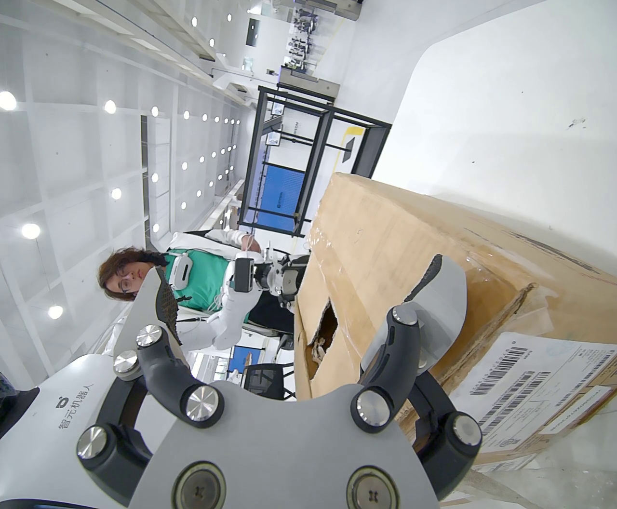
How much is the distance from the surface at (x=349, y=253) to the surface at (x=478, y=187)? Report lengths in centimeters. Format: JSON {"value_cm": 20.3}
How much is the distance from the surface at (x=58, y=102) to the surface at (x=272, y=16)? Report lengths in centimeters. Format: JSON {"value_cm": 421.0}
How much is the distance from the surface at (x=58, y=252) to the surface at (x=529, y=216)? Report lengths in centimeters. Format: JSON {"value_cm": 542.8}
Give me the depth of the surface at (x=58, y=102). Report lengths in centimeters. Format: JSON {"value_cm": 319.7}
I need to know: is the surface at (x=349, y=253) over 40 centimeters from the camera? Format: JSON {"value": false}
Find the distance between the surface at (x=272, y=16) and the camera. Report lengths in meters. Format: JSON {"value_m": 4.420}
